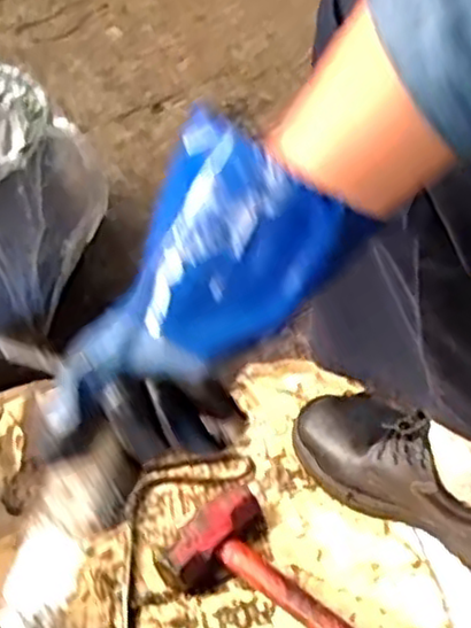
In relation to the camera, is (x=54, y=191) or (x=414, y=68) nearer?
(x=414, y=68)

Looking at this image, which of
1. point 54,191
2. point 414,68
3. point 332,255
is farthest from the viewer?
point 54,191

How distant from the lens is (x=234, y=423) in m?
0.443

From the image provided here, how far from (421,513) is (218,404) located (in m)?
0.339

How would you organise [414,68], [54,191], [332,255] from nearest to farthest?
1. [414,68]
2. [332,255]
3. [54,191]

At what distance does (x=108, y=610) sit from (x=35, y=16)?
0.965 metres

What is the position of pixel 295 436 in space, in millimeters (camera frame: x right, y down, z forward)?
(60, 123, 780)

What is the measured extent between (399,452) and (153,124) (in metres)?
0.638

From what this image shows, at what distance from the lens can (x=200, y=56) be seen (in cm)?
122.1

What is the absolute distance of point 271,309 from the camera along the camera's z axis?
426 millimetres

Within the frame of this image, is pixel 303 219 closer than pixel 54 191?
Yes

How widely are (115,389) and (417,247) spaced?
8.98 inches

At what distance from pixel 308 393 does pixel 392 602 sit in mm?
235

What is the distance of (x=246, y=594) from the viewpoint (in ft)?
2.271

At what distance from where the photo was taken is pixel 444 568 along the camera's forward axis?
27.61 inches

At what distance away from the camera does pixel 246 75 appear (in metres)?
1.194

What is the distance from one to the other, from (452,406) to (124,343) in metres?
0.286

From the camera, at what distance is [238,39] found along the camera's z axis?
1.235 metres

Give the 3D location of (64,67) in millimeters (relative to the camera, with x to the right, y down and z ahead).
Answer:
(-245, -344, 1244)

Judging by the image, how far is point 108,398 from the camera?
0.426 m

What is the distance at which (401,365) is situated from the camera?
65.1 centimetres

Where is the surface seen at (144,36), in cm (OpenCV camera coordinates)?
(-13.3, -39.4, 126.9)
